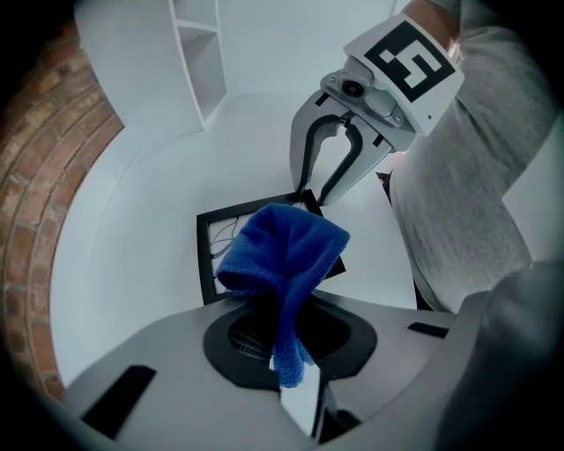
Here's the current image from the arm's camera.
[INFO] pixel 268,132 depth (inches): 9.4
[INFO] pixel 376,144 distance from viewpoint (inches): 3.9
[INFO] pixel 263,136 z distance from camera (inches): 9.1
[INFO] pixel 200,180 depth (inches): 7.1
